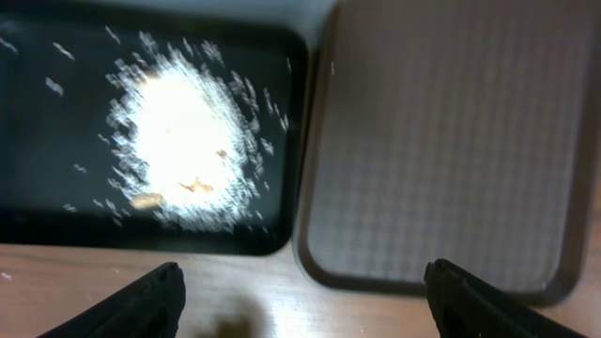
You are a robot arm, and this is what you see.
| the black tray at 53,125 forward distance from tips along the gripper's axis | 0.177 m |
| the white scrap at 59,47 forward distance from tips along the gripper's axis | 0.206 m |
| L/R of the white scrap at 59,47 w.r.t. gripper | left |
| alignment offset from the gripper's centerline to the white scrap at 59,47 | left: 0.207 m / up: 0.053 m |
